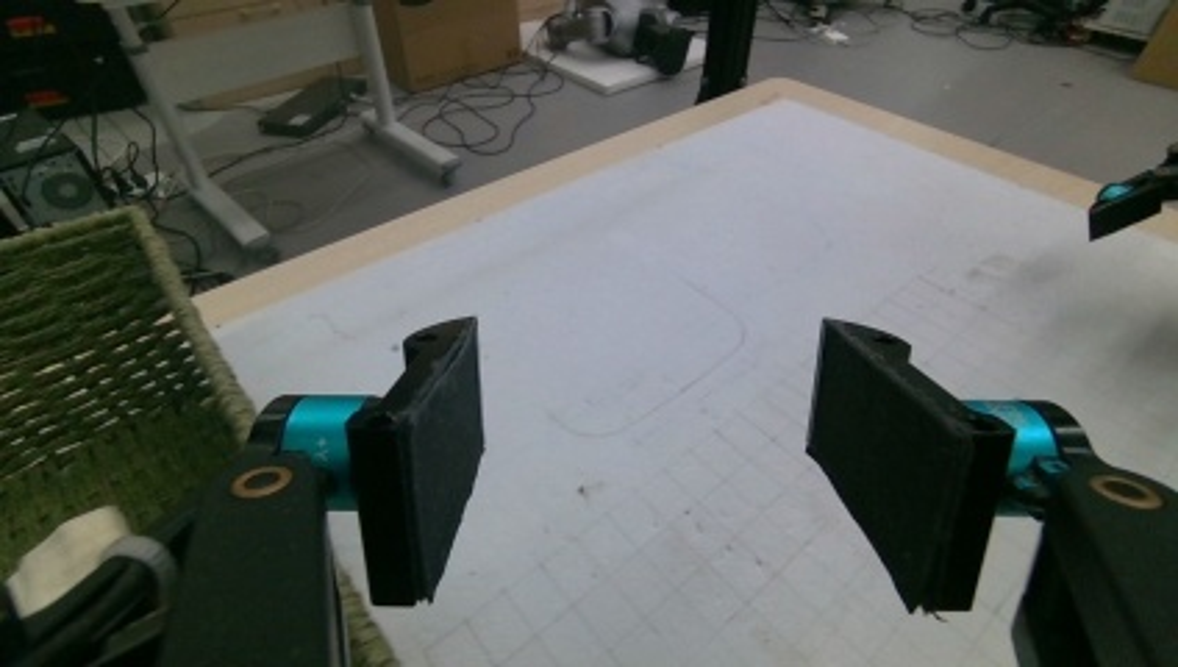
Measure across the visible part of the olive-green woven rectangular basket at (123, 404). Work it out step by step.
Actual size ≈ 14.1 cm
Edges: (126, 209), (126, 515)
Size in the image = 515 - 209 = 306 px
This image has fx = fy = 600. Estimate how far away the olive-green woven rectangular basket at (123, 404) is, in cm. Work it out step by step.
Depth = focal length × actual size / size in the image = 600 × 14.1 / 306 = 27.6 cm
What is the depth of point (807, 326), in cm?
39.3
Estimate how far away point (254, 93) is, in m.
2.20
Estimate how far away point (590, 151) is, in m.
0.61
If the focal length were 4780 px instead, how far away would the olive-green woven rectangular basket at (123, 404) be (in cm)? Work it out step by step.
Depth = focal length × actual size / size in the image = 4780 × 14.1 / 306 = 220.3 cm
